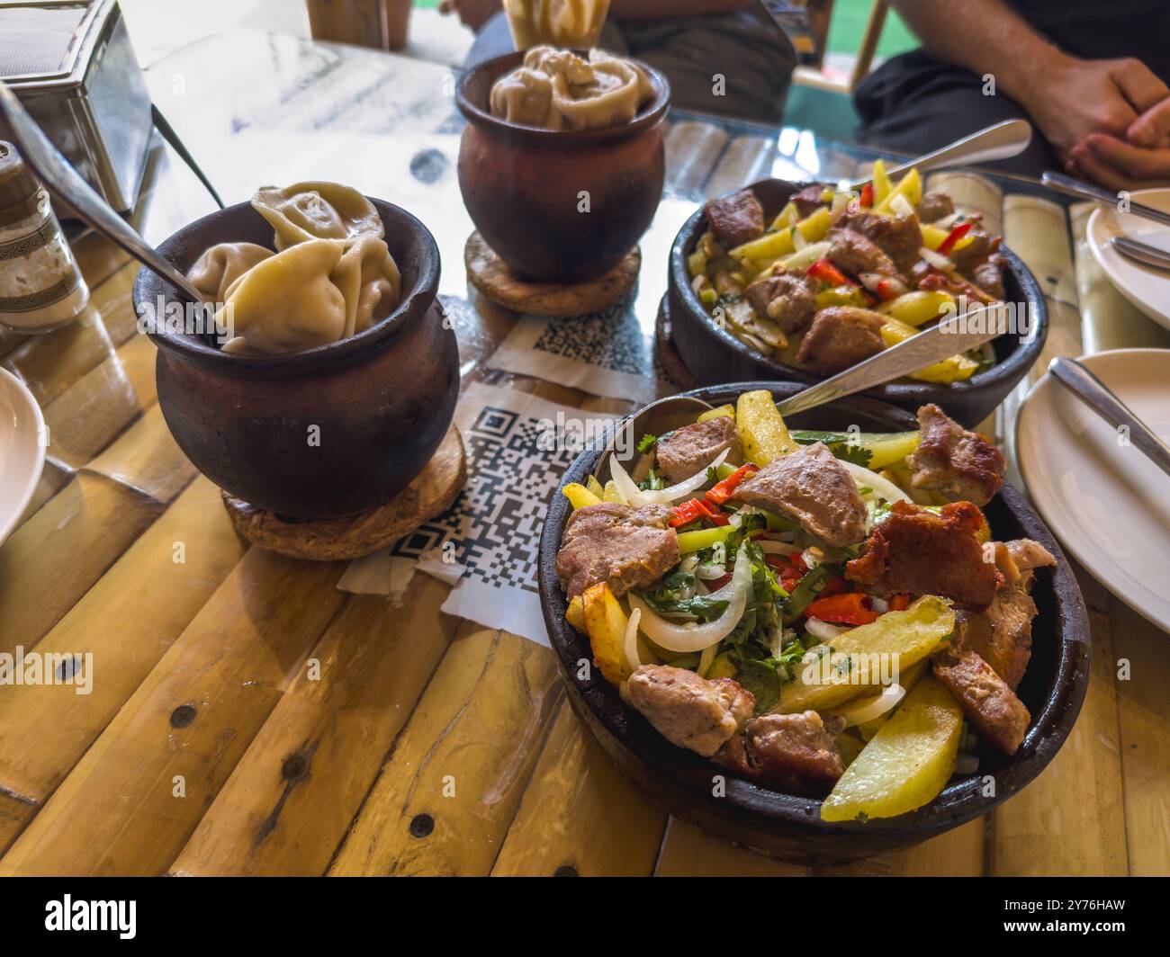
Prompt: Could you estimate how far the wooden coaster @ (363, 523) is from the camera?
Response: 0.501 m from the camera.

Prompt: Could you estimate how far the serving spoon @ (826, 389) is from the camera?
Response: 0.491 m from the camera.

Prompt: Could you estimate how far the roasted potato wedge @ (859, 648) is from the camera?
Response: 0.400 m from the camera.

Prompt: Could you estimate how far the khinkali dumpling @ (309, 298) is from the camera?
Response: 0.421 m from the camera.

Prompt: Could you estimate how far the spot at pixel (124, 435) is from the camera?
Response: 0.553 m from the camera.

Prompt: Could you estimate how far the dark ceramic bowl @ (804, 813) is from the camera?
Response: 0.359 m from the camera.

